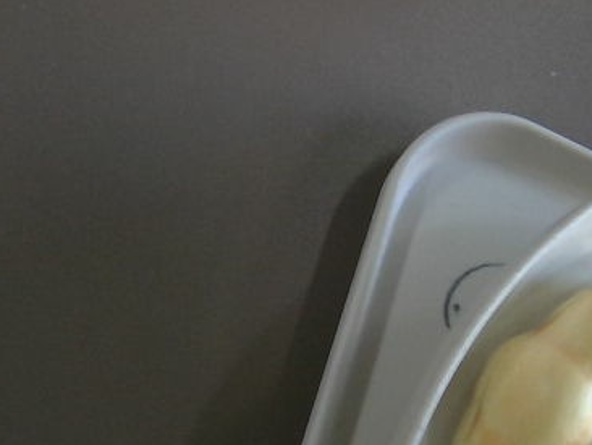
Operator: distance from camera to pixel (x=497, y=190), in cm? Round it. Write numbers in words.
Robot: Twenty-three centimetres.
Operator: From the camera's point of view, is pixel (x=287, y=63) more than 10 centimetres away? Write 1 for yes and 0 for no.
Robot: 1
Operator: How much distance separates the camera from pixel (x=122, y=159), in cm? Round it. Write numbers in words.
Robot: Nineteen centimetres.
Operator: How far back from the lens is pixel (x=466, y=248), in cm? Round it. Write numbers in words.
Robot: Twenty-two centimetres.
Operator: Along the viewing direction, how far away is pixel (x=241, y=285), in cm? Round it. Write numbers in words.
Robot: Twenty centimetres.
